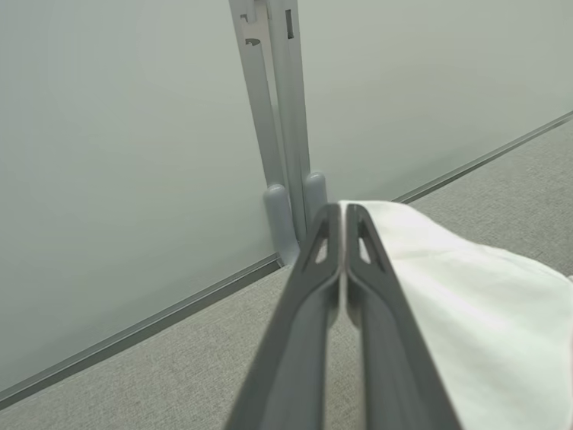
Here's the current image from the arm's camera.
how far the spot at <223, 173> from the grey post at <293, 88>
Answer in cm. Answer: 16.2 cm.
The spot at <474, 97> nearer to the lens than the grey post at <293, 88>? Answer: No.
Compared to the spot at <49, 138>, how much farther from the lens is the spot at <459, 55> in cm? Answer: 19.3 cm.
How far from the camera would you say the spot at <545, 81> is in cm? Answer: 80.1 cm.
